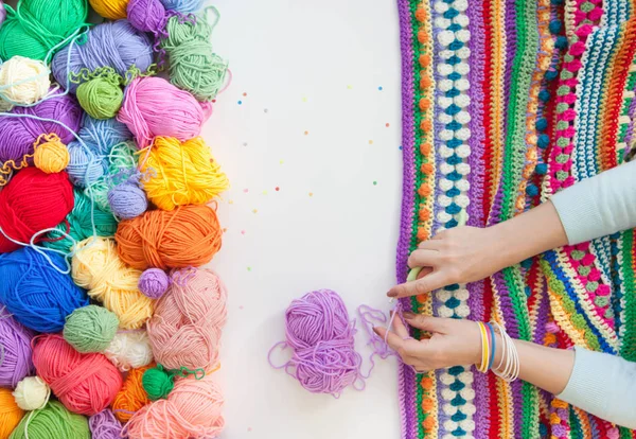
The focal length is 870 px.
From the yellow yarn ball near (110,281) to the red yarn ball near (75,374) it is 125 mm.
The distance from the camera to the green yarn ball near (82,224) is 1124 mm.
The z-distance from the camera to the small yarn ball near (171,240) is 1091 mm.
The teal yarn ball near (90,329) sits 1081 mm from the camera.
The depth of the white yarn ball near (129,350) is 1134 mm.
The surface at (589,231) is at a depth of 1058 mm.
Relative to the camera, the yellow yarn ball near (110,281) sits at a depth of 1105 mm.
The red yarn ball near (75,374) sits 1100 mm from the camera.
